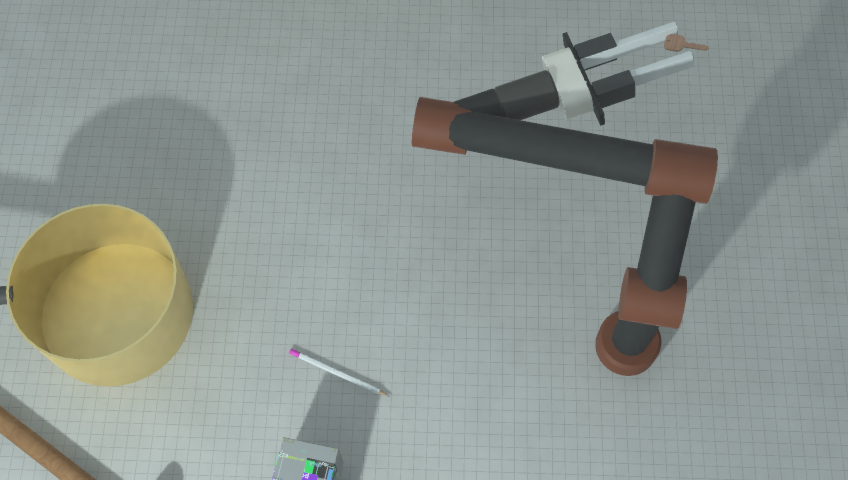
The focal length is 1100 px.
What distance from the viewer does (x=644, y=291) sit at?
46.72 inches

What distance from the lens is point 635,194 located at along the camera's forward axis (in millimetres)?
1462

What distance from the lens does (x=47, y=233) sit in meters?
1.338

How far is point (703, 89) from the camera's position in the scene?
5.004 feet

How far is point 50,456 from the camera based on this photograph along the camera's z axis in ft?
4.269

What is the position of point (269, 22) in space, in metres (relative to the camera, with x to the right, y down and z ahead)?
(-0.222, -0.312, 1.572)

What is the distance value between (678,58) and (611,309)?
33.1 centimetres

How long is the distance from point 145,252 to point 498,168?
48.0cm

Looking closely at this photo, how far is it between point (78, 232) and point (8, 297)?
0.430 feet

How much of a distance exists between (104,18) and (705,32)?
0.862 meters

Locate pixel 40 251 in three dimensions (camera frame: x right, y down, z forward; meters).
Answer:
(-0.472, 0.014, 1.349)

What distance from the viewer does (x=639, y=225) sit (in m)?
1.444

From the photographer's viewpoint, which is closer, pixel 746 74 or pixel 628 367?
pixel 628 367

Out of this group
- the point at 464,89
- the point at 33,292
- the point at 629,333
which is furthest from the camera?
the point at 464,89

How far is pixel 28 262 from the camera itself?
4.379 feet

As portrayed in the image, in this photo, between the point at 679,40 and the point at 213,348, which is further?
the point at 213,348

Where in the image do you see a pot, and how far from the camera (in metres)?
(100, 294), 1.405 metres

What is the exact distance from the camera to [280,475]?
1241 mm
